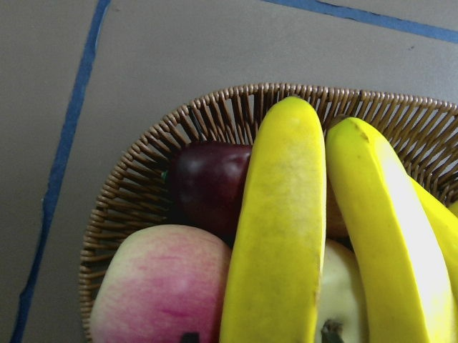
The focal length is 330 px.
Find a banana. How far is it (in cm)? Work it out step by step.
Location: (275, 267)
Endpoints: (239, 217), (324, 226)
Size in pixels = sqrt((324 - 239)^2 + (226 - 217)^2) = 85 px
Real size: about 3.7 cm
Distance = focal length * real size / size in pixels = 330 * 3.7 / 85 = 14.4 cm
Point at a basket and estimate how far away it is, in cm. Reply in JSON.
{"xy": [418, 125], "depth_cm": 22.1}
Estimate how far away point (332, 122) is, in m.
0.22
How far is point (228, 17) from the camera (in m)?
0.26
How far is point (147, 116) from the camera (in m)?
0.25
